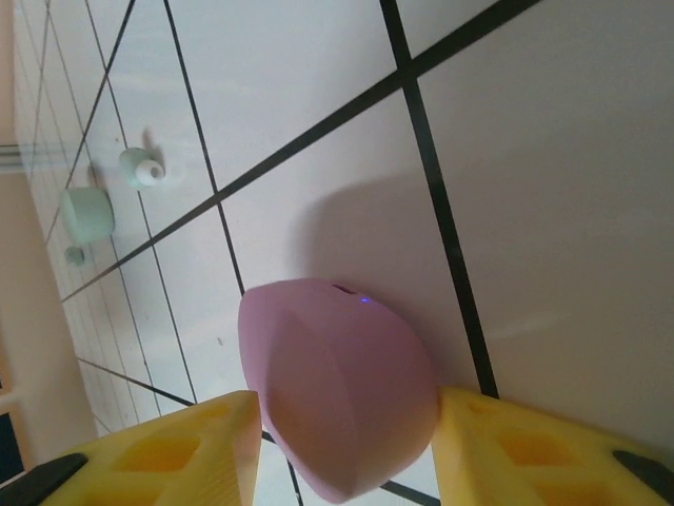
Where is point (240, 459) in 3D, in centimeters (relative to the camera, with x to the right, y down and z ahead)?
(-1.8, 3.7, 7.7)

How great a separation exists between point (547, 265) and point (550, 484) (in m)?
0.034

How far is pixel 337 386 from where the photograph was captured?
0.255 ft

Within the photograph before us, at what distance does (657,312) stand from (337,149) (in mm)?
73

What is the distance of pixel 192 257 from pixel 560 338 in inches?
6.52

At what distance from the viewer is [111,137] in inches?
10.21

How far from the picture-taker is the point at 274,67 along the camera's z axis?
0.117 meters

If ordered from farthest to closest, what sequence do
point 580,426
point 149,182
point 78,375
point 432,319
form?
1. point 78,375
2. point 149,182
3. point 432,319
4. point 580,426

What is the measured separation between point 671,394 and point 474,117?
0.177 feet

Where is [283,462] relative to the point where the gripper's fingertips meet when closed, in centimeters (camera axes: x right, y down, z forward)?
(-2.4, 4.9, 7.5)

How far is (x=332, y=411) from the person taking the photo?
0.263 feet

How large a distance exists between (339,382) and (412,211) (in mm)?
39

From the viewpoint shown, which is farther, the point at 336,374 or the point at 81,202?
the point at 81,202

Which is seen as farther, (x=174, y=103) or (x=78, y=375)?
(x=78, y=375)

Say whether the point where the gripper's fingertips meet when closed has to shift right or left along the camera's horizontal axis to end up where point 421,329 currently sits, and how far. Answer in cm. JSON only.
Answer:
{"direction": "right", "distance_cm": 1.8}

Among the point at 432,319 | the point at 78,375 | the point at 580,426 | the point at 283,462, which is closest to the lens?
the point at 580,426

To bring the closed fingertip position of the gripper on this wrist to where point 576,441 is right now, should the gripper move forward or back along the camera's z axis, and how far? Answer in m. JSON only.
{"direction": "back", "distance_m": 0.027}

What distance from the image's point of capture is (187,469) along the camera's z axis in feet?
0.198

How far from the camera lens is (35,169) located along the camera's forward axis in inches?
23.29

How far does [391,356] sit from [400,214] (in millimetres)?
31

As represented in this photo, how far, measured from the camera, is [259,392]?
107 mm

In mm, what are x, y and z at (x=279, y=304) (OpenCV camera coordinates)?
(-13, 11, 94)

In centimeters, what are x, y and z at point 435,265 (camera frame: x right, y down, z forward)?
(2.1, 0.2, 8.9)

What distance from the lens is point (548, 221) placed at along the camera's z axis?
0.227 ft

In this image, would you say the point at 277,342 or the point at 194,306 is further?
the point at 194,306

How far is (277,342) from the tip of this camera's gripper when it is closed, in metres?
0.022

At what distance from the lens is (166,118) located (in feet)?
0.603
